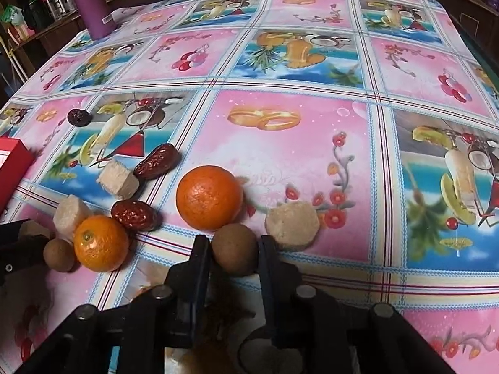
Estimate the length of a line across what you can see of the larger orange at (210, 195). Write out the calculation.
Actual size ≈ 3.4 cm
Endpoints: (178, 212), (239, 182)
Apparent size = √((239 − 178)² + (212 − 182)²) = 68 px
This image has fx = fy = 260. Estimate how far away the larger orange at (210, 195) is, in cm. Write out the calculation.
Depth = focal length × actual size ÷ apparent size = 260 × 3.4 ÷ 68 = 13.0 cm
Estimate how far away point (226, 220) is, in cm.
12.3
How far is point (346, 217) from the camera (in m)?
0.13
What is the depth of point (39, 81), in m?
0.37
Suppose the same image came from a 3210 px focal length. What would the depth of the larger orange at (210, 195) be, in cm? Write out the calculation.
Depth = focal length × actual size ÷ apparent size = 3210 × 3.4 ÷ 68 = 160.5 cm
